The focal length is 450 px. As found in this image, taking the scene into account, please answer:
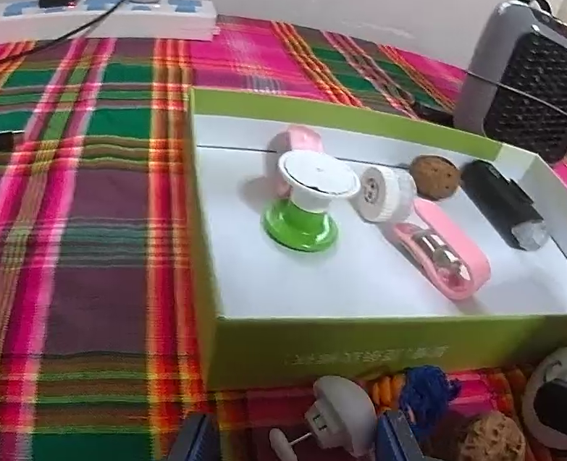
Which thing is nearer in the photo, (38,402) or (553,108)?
(38,402)

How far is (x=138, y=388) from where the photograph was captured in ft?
0.41

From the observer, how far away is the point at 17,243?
0.517ft

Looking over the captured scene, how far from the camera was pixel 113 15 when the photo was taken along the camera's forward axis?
1.143 feet

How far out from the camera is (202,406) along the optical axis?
12.6 centimetres

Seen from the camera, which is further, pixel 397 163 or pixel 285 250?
pixel 397 163

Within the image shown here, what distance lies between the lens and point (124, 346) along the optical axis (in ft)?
0.45

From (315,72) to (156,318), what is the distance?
0.987 ft

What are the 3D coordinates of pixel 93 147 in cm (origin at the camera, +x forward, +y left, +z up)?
(21.6, 9.8, 4.6)

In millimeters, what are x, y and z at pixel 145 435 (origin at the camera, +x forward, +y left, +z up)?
(115, 41, -58)

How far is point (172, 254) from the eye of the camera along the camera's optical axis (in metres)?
0.17

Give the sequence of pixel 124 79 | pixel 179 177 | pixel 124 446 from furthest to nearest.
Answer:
pixel 124 79, pixel 179 177, pixel 124 446

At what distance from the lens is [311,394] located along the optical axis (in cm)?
13.8

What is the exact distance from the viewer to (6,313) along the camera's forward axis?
13.3 centimetres

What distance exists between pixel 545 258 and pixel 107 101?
289 millimetres

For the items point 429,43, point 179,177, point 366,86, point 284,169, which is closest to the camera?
point 284,169

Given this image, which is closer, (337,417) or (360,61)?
(337,417)

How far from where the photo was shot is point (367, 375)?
14.0cm

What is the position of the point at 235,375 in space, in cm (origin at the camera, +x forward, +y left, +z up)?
(12.4, 1.4, -4.2)

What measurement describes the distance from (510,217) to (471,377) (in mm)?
122

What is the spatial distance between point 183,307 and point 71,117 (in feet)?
0.51

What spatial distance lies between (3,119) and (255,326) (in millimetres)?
220

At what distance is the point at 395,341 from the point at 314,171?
0.08m
